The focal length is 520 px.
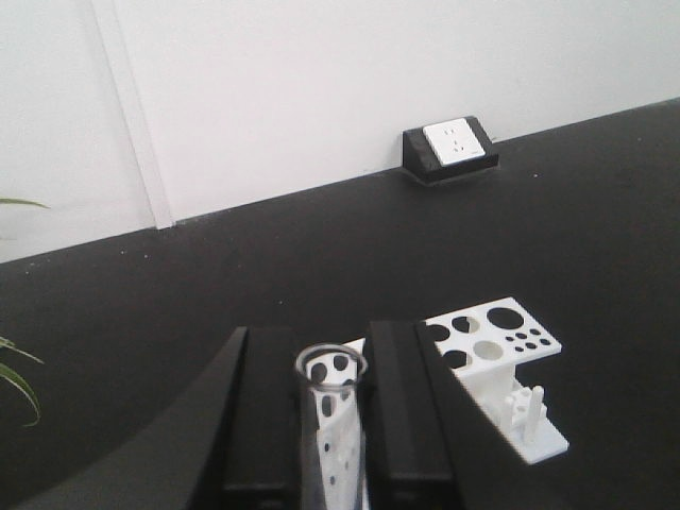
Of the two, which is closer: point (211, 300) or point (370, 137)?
point (211, 300)

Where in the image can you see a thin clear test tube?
[330, 426]

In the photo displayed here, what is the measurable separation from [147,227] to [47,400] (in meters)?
0.34

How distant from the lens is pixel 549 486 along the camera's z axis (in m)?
0.42

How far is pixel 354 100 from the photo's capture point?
873mm

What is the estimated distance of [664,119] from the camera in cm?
106.5

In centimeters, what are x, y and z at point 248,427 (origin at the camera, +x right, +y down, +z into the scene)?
(-1.4, 3.4, 9.1)

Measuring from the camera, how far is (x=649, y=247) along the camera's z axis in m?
0.70

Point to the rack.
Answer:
(489, 356)

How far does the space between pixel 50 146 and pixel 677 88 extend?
1.24 meters

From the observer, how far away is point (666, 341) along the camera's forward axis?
0.55 meters

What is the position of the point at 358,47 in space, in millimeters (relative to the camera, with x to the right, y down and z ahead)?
(48, -294, 833)

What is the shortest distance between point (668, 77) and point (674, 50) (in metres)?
0.06

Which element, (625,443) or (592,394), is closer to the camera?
(625,443)

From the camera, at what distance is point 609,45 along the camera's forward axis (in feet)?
3.35

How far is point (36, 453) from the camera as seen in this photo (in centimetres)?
49.0

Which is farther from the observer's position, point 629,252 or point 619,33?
point 619,33

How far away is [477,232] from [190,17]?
1.650 feet

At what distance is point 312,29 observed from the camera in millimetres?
793
